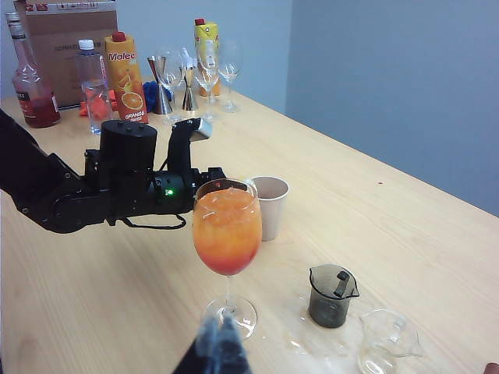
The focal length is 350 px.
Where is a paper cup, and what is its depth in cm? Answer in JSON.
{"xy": [273, 188], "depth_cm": 61.2}
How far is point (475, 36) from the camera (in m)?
1.39
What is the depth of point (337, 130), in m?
2.18
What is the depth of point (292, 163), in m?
0.85
